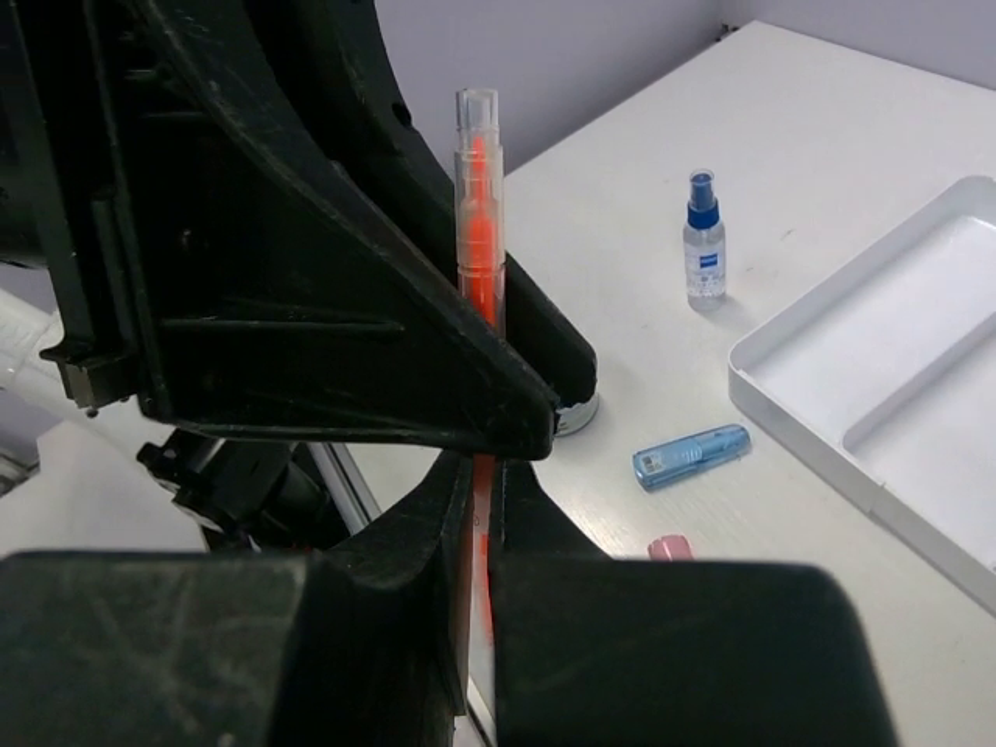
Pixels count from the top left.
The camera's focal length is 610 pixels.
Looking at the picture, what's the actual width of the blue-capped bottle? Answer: 1.2 inches
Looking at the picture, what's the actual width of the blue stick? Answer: 1.0 inches
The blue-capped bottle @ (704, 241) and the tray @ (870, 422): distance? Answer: 6.8 inches
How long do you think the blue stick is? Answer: 3.4 inches
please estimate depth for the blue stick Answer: 17.2 inches
